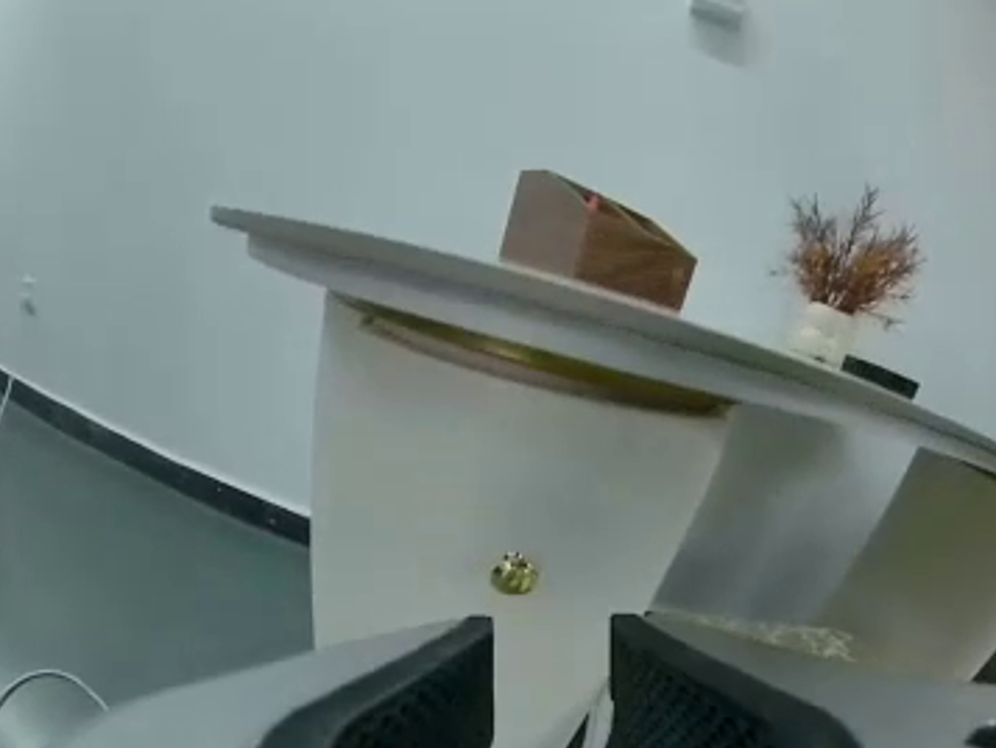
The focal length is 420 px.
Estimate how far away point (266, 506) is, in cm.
93.5
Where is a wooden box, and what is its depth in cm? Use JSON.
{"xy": [567, 230], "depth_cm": 42.7}
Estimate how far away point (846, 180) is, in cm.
64.9
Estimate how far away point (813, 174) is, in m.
0.65
